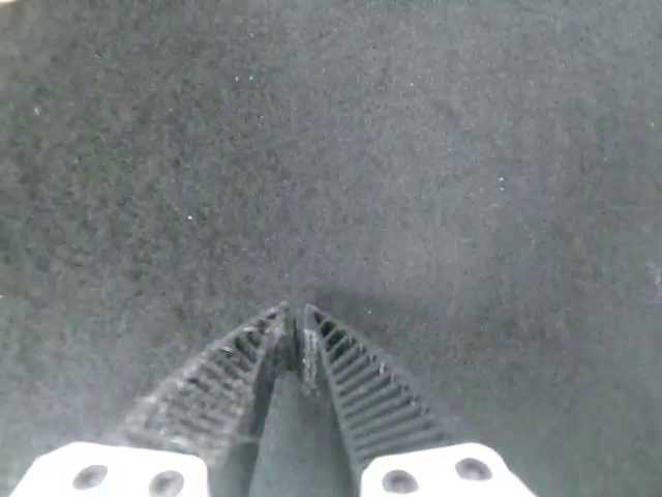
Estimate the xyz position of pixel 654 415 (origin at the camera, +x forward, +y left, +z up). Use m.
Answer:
(0.143, -0.100, -0.053)

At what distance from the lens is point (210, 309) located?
135 millimetres

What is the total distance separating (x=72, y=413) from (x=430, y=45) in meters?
0.15

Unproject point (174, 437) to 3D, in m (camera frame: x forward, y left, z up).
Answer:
(0.087, 0.028, -0.036)

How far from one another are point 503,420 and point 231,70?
13.1cm

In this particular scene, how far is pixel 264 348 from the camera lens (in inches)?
4.40

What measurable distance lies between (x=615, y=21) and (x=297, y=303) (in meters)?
0.14

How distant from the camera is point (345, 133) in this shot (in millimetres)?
142

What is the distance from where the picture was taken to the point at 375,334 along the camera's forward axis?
13.8cm

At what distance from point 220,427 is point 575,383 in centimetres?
10.8

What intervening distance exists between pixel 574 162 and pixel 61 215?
0.510 ft

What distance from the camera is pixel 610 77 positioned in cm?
15.2

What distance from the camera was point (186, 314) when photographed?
0.14 meters

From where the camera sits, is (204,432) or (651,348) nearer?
(204,432)

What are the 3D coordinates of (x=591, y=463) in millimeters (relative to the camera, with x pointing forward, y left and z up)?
(140, -79, -66)

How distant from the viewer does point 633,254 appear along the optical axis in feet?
0.48

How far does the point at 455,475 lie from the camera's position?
0.254ft

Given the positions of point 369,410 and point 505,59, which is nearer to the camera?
point 369,410

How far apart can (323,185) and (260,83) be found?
0.119 ft

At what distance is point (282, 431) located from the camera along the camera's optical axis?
13.1 centimetres
